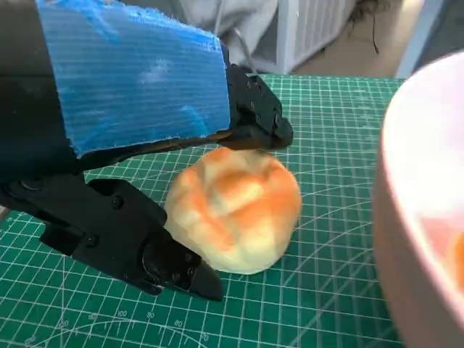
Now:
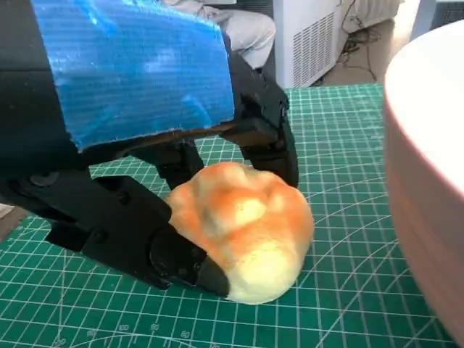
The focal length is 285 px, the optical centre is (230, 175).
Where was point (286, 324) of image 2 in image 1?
[269, 319]
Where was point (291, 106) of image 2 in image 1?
[291, 97]
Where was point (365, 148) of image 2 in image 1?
[358, 149]
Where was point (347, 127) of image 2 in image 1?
[343, 126]
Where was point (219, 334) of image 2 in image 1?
[209, 325]
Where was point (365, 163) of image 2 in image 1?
[355, 163]
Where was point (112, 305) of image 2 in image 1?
[111, 292]
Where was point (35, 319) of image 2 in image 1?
[39, 300]
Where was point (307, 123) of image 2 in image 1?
[304, 117]
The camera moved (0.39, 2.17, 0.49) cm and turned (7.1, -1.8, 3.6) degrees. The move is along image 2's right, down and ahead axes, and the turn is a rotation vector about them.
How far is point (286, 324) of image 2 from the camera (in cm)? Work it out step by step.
In image 1: (269, 319)
Lens distortion: small
Corrected for the turn = (269, 319) rotated by (-7.1, 1.8, -3.6) degrees = (292, 364)
Parallax in y = 364 - 324 = 40 px
Pixels from centre = 364 - 175 = 189 px
Depth = (focal length * move down - pixels from centre * move ahead) / parallax = (285 * 2.17 - 189 * 0.49) / 40 = (618.45 - 92.61) / 40 = 525.84 / 40 = 13.1 cm
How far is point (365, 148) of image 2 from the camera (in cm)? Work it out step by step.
In image 1: (358, 149)
Lens distortion: small
Corrected for the turn = (358, 149) rotated by (-7.1, 1.8, -3.6) degrees = (367, 176)
Parallax in y = 176 - 148 = 28 px
Pixels from centre = 176 - 175 = 1 px
Depth = (focal length * move down - pixels from centre * move ahead) / parallax = (285 * 2.17 - 1 * 0.49) / 28 = (618.45 - 0.49) / 28 = 617.96 / 28 = 22.1 cm
